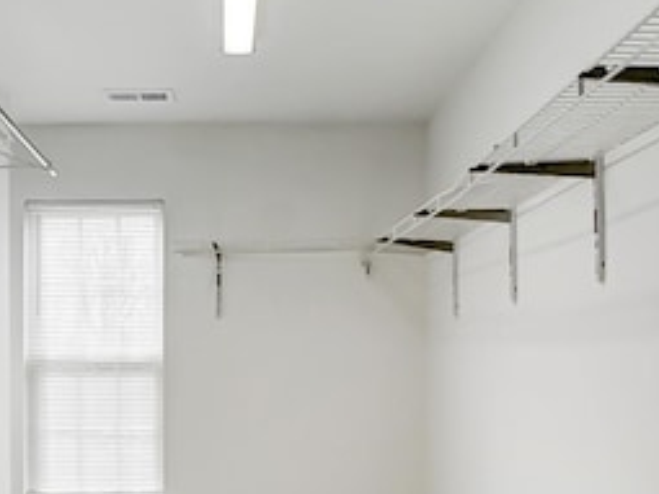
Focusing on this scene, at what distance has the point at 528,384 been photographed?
10.9 feet

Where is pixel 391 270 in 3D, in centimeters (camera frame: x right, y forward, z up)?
(31, 506, -13)

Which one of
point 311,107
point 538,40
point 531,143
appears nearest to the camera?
point 531,143

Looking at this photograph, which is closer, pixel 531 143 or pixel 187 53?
pixel 531 143

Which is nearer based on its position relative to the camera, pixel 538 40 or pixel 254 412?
pixel 538 40

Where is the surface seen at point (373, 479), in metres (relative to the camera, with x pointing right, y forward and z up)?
(0.22, 4.93, -1.21)

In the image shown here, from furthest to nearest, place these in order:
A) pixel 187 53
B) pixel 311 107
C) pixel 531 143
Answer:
1. pixel 311 107
2. pixel 187 53
3. pixel 531 143

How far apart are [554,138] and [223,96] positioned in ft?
7.63

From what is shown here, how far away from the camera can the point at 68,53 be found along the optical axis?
3.82 m

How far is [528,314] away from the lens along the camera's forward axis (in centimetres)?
334

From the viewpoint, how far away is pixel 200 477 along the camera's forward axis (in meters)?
4.86

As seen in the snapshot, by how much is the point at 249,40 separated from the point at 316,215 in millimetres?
2030

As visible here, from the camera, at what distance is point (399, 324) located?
5.03 m

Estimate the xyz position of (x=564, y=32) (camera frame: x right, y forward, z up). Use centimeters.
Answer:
(69, 303, 63)

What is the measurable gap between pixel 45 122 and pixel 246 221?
3.80ft

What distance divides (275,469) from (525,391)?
75.9 inches

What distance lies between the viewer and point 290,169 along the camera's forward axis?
16.7ft

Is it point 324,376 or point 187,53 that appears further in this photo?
point 324,376

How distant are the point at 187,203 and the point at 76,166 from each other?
2.00 feet

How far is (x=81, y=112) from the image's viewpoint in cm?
473

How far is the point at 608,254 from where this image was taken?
2675 mm

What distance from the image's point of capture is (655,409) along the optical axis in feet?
7.73

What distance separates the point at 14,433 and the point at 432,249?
7.66 ft
